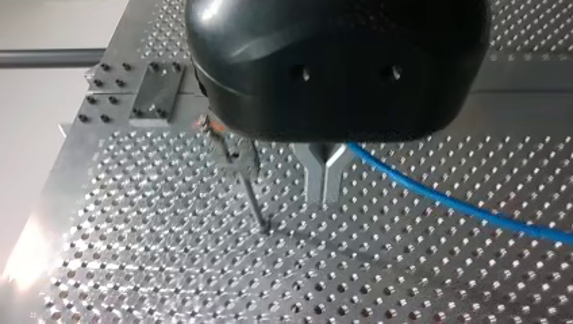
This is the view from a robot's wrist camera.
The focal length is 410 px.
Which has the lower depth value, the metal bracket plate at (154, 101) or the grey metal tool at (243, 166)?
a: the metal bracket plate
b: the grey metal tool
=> b
